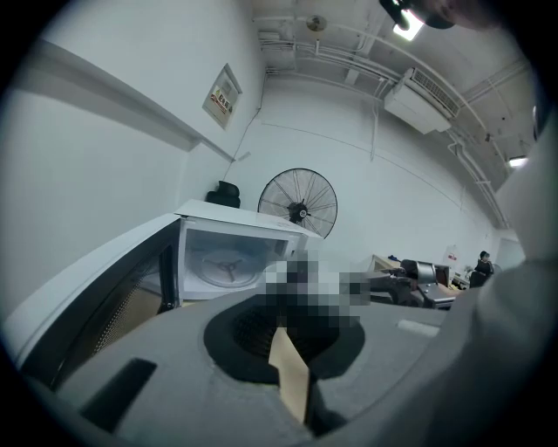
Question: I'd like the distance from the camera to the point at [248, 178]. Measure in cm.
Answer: Maybe 171.2 centimetres.

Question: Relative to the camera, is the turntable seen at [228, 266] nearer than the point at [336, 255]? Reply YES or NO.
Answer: YES

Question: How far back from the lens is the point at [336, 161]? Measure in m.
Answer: Somewhere near 1.609 metres.

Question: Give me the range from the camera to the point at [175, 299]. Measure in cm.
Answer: 23.7 centimetres.

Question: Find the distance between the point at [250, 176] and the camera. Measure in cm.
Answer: Roughly 170.8 centimetres.

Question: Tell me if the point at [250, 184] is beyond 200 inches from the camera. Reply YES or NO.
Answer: NO

